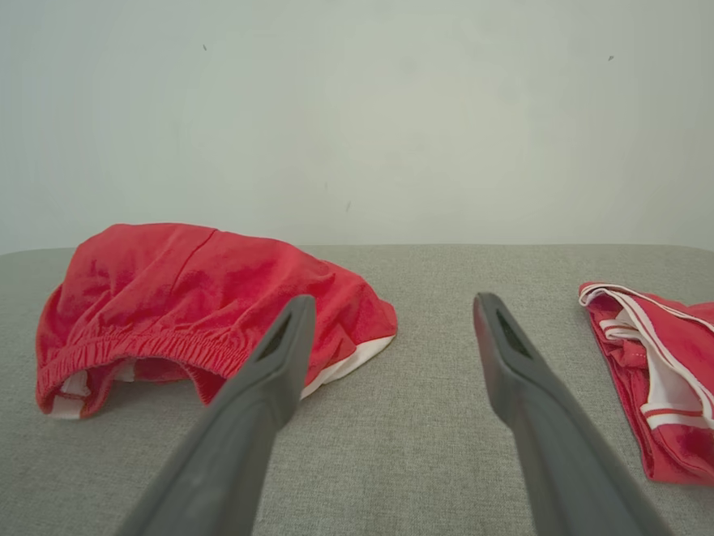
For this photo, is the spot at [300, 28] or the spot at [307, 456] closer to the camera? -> The spot at [307, 456] is closer.
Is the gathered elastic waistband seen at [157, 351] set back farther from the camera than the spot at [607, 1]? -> No.
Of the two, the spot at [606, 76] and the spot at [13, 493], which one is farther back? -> That's the spot at [606, 76].
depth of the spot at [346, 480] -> It's about 0.207 meters away.
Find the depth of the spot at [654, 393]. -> The camera is 0.200 meters from the spot at [654, 393].
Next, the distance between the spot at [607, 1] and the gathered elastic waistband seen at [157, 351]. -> 0.631 meters or so.
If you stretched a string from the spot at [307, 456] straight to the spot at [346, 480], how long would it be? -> That's roughly 0.028 meters.
